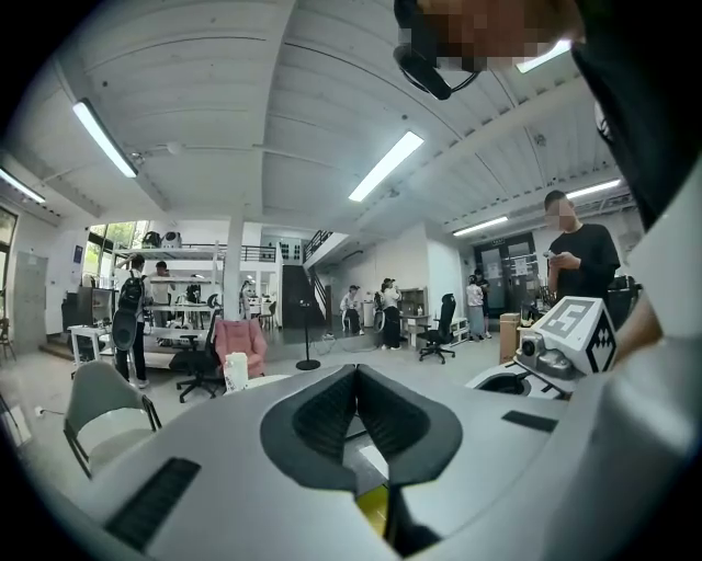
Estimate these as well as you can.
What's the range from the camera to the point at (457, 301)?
The depth is 3801 mm.
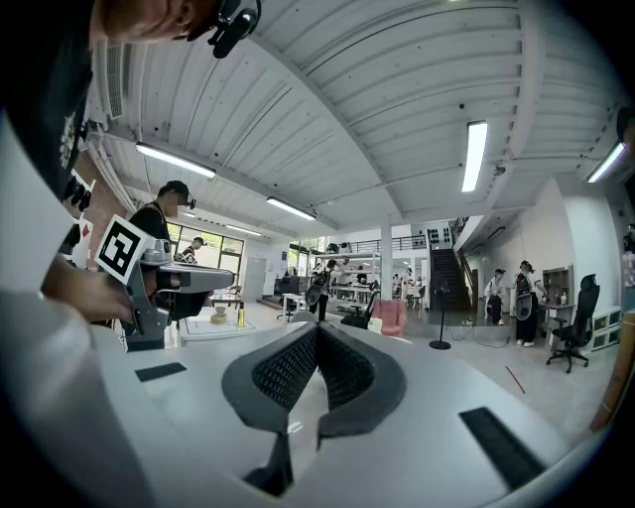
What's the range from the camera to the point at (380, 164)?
The depth is 1958 mm.
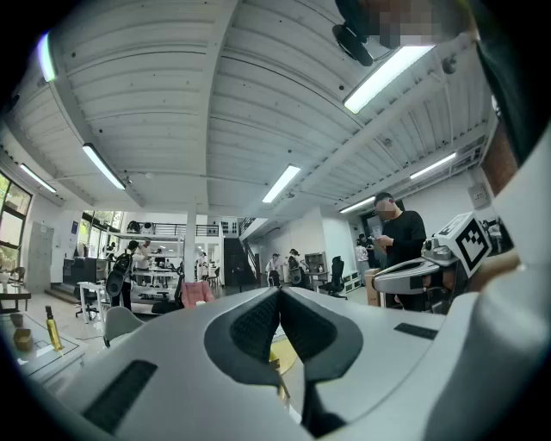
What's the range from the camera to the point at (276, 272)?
The depth is 4261 mm.
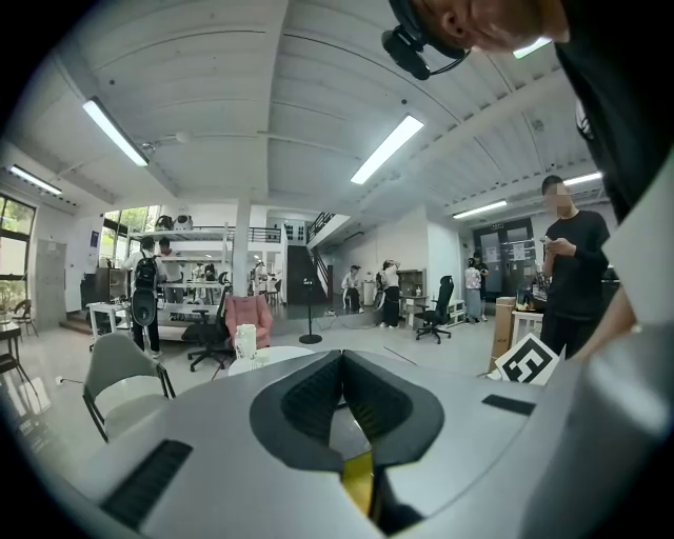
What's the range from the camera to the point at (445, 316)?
The depth is 2361 mm.
